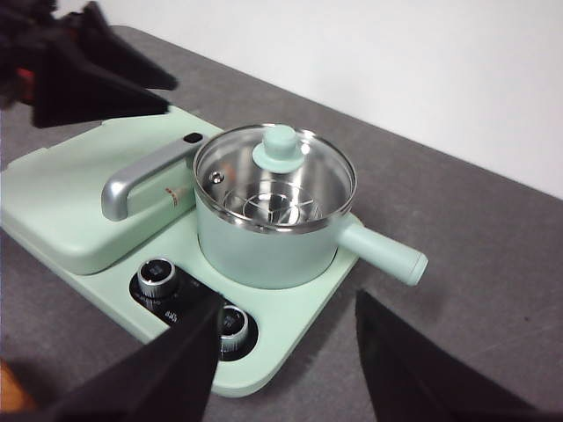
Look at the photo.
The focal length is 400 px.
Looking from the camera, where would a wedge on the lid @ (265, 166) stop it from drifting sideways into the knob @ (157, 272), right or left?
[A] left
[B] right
A
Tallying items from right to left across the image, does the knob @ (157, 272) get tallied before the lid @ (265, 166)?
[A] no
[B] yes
A
